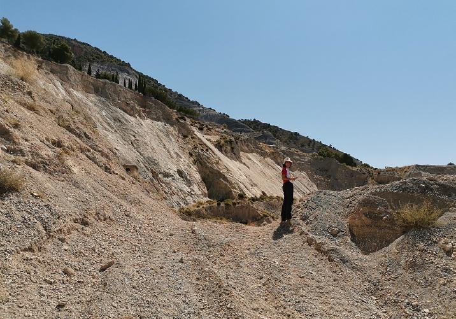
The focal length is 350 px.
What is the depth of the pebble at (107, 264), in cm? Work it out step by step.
Edges: (99, 271), (114, 260)
Physical size: about 40.0 cm
Apparent size = sqrt((114 - 99)^2 + (271 - 260)^2) = 19 px
Distance = focal length * physical size / apparent size = 350 * 40.0 / 19 = 736.8 cm
